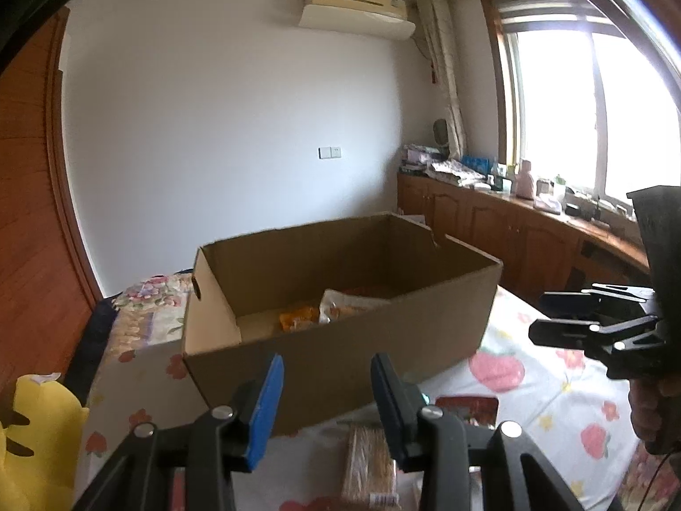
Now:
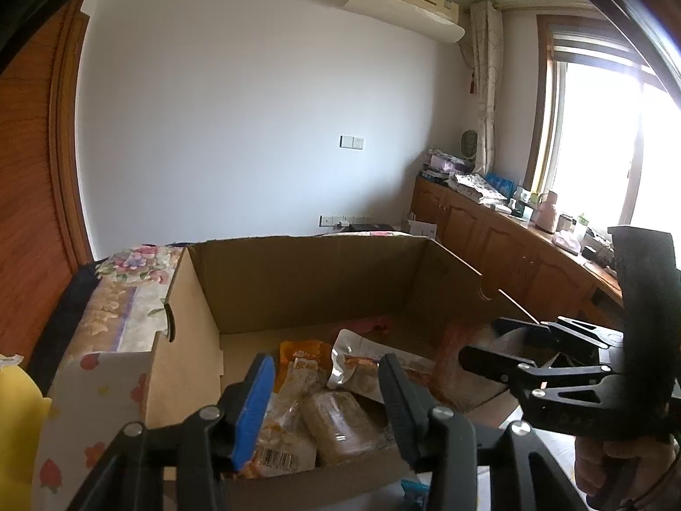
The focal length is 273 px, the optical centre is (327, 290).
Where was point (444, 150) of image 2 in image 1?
[418, 143]
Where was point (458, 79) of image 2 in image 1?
[419, 72]
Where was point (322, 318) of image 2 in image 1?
[315, 293]
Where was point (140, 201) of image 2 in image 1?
[141, 240]
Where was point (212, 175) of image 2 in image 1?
[205, 205]
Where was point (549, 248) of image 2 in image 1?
[531, 213]
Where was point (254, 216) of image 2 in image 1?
hidden
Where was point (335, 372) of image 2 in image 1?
[322, 317]
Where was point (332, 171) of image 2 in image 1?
[317, 183]
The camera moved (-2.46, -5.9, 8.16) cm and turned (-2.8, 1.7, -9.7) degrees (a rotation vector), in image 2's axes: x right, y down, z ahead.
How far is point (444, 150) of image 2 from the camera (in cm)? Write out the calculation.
Same point in image 1: (418, 143)
Lens distortion: too large to triangulate
Estimated depth ≈ 190.1 cm
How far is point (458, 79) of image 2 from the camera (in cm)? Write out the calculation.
Same point in image 1: (419, 72)
Lens distortion: too large to triangulate
Estimated depth ≈ 153.5 cm
